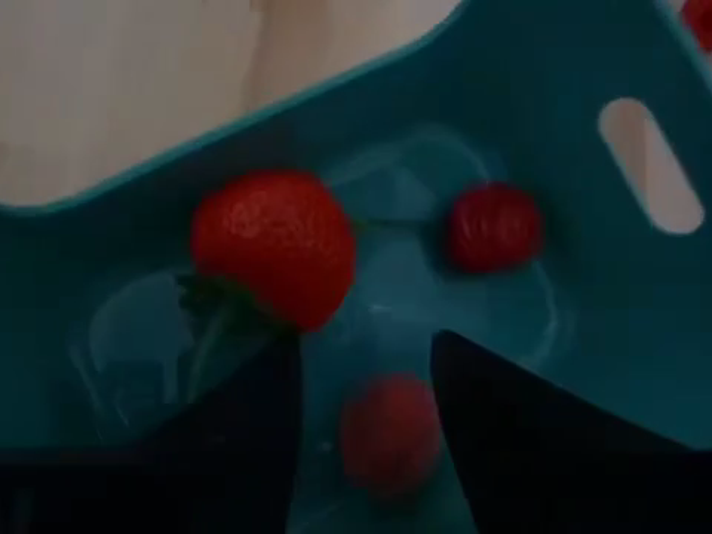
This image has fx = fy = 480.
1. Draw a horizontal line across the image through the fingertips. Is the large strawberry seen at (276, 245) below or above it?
above
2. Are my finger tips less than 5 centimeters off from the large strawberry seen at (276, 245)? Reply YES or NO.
YES
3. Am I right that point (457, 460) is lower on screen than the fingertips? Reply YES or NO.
YES
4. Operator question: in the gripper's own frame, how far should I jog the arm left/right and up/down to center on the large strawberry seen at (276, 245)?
left 2.1 centimeters; up 2.4 centimeters
